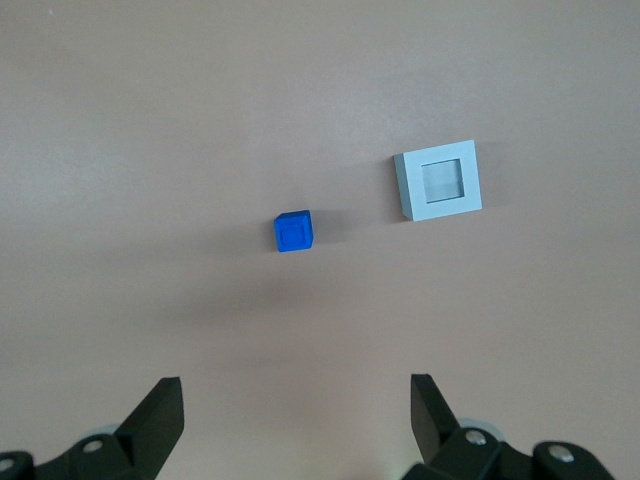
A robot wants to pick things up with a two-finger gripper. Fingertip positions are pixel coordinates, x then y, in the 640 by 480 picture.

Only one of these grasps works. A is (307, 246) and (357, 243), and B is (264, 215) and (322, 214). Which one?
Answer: B

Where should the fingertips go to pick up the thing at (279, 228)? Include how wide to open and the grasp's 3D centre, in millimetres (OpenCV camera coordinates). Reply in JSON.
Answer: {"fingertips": [[271, 233], [318, 227]], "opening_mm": 66, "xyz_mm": [-41, -14, 539]}

